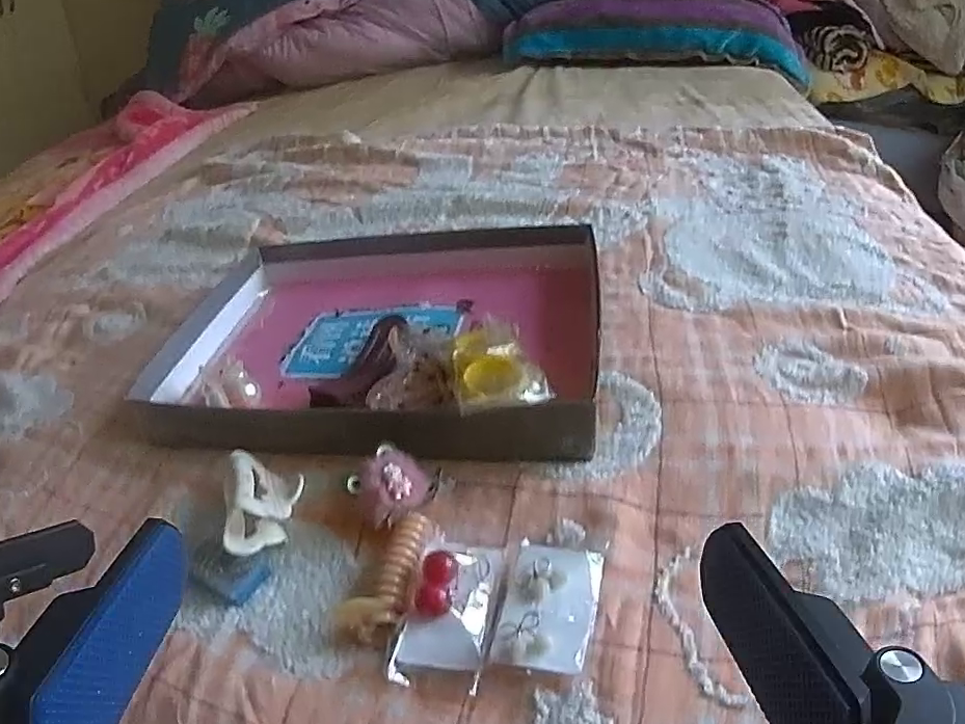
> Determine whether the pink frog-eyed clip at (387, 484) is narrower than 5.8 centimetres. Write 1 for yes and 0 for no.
1
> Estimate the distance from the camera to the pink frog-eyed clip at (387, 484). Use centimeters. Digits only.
31.5
